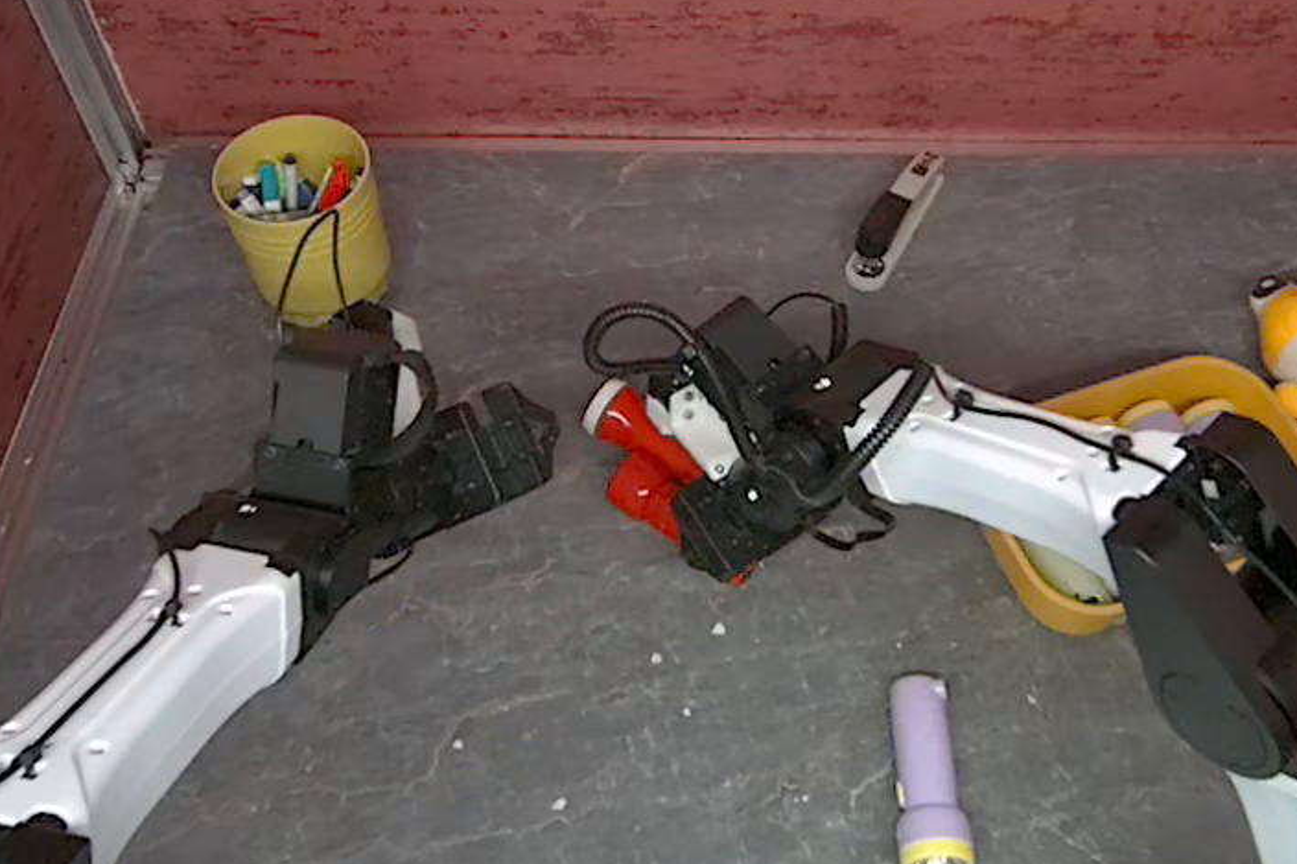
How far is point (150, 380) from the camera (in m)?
1.070
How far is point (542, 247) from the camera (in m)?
1.162
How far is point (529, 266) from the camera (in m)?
1.142
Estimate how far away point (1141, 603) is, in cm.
54.9
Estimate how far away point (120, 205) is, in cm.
124.7
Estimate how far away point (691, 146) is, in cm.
125.4
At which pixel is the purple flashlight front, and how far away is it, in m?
(934, 837), 0.818 m
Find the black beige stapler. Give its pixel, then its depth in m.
(890, 223), 1.117 m
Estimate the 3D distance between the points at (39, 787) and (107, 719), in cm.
4.1
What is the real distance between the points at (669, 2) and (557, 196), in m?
0.201
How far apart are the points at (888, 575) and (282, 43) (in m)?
0.691
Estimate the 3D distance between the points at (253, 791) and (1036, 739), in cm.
51.6
